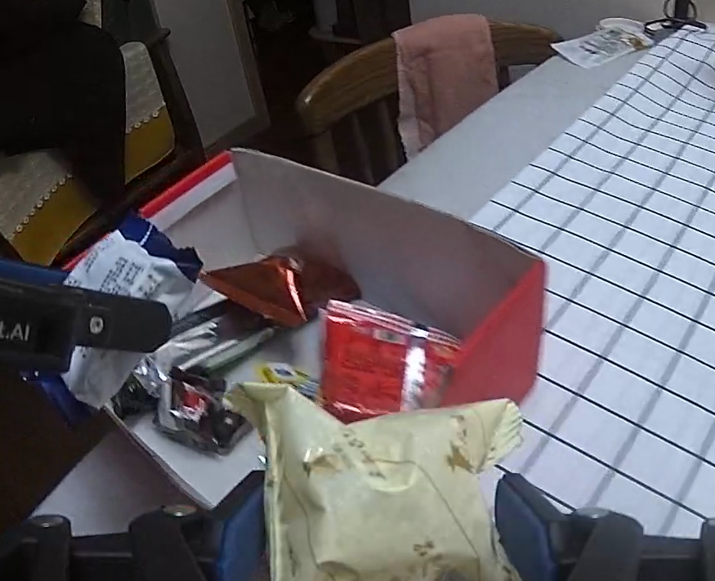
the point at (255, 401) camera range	0.131 metres
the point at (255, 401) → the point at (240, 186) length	0.387 metres
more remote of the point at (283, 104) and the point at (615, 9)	the point at (283, 104)
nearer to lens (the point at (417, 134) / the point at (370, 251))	the point at (370, 251)
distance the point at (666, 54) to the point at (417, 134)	0.396 metres
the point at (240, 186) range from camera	0.494 metres
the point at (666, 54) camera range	0.732 metres
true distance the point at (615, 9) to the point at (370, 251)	0.860 metres
